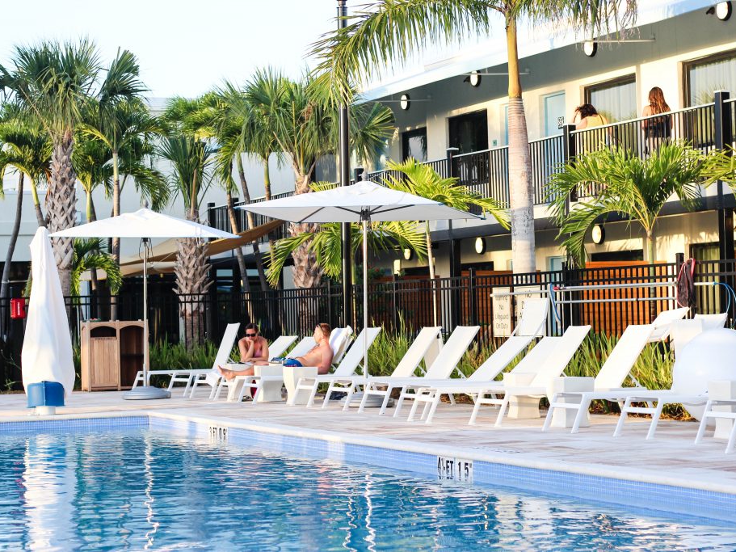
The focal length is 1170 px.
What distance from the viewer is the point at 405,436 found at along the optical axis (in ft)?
33.2

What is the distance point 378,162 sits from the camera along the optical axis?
28.1 m

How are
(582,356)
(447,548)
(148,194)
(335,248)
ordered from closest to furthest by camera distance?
(447,548), (582,356), (335,248), (148,194)

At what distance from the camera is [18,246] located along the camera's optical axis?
34.4 m

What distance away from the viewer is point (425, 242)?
22121mm

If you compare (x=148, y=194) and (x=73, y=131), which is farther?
(x=148, y=194)

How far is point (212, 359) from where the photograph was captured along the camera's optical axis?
751 inches

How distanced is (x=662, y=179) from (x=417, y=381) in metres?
5.25

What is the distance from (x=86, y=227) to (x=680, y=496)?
11.0 meters

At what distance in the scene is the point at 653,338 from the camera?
11.0 m

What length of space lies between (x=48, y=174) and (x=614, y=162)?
18591mm

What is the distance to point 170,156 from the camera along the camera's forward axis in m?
29.3

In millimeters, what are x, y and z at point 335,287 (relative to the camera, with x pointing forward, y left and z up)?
(17971, 498, -174)

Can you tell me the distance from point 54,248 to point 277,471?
40.9ft

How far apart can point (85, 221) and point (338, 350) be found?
22.6m

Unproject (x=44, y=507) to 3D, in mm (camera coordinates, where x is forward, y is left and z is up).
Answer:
(7743, 2143, -1537)

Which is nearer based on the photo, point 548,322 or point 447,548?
point 447,548

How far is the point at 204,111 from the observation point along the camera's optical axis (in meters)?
30.9

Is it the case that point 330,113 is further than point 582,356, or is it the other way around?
point 330,113

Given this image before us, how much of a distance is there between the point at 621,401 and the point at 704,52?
940 centimetres

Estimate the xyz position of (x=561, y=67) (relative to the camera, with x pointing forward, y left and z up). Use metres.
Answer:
(22.52, -3.73, 4.03)

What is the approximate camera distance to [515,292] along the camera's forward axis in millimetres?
14337

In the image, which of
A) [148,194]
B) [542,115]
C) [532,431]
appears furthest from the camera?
[148,194]
